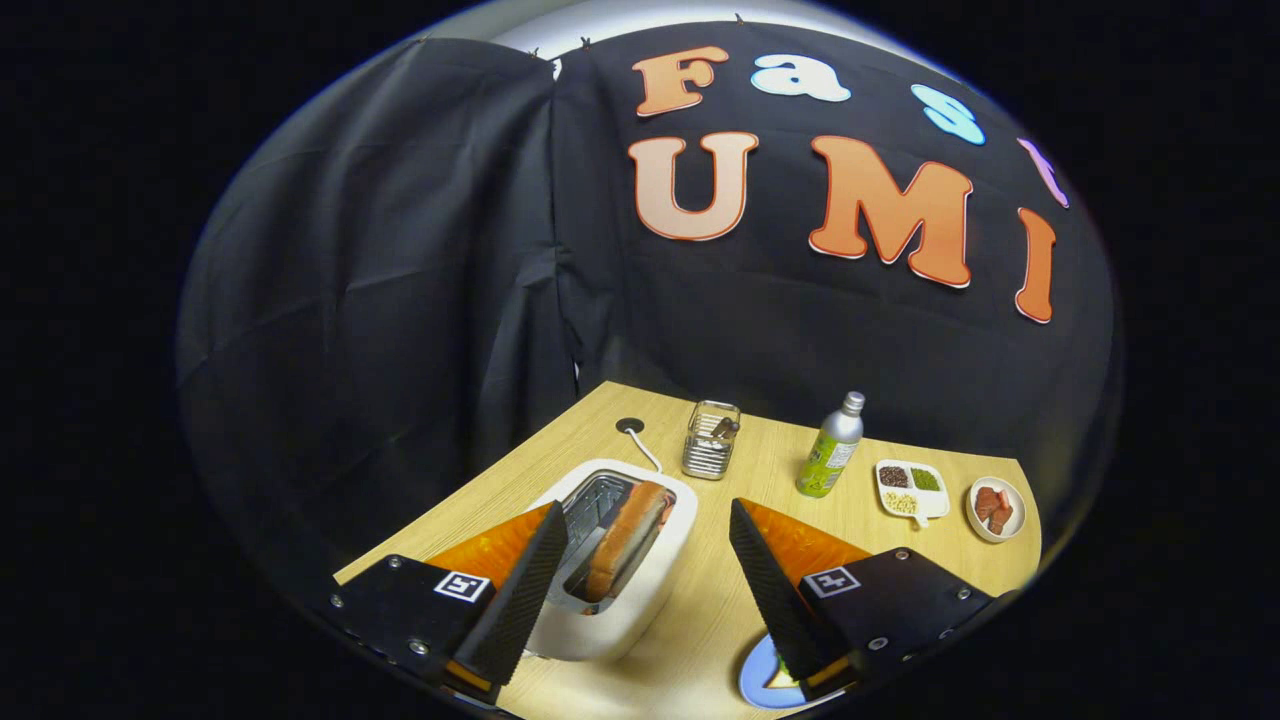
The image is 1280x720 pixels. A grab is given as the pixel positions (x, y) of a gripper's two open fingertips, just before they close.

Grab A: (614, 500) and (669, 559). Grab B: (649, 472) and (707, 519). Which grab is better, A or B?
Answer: A

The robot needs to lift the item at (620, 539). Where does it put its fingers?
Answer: [[597, 519], [668, 563]]

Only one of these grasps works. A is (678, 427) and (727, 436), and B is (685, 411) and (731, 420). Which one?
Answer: A

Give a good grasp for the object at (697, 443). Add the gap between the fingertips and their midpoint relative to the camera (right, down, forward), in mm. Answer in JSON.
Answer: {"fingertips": [[683, 432], [739, 434]], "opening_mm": 90, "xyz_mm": [98, 109, 503]}

